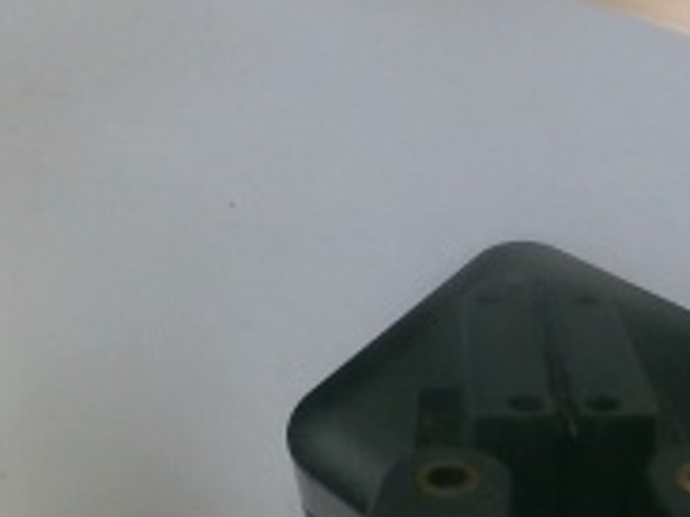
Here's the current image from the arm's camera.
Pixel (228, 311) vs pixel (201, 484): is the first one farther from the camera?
yes
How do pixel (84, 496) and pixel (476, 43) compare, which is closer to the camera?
pixel (84, 496)
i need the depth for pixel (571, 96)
28.8 cm
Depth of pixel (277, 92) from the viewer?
31.0 cm
